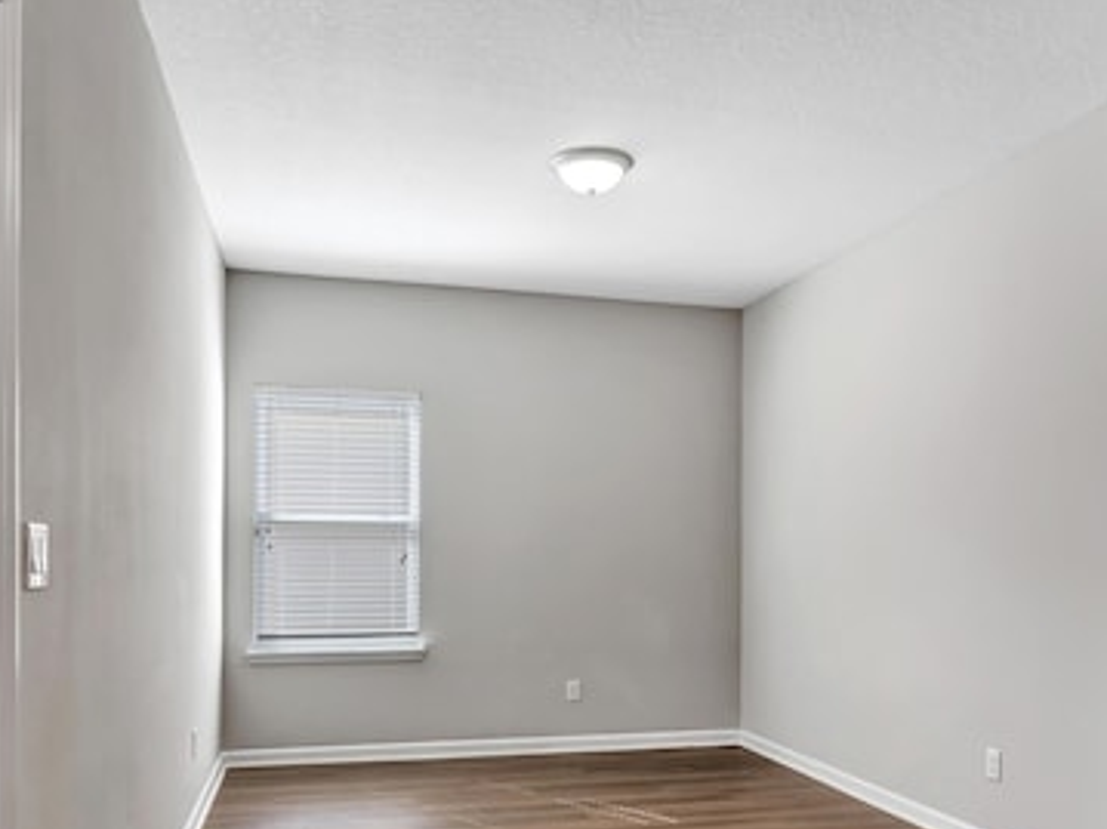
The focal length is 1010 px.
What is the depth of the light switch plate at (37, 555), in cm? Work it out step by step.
Endpoints: (38, 521), (37, 590)
Actual size ≈ 12.3 cm
Size in pixels = sqrt((38 - 37)^2 + (590 - 521)^2) = 69 px
Depth = focal length * actual size / size in pixels = 1010 * 12.3 / 69 = 180.0 cm
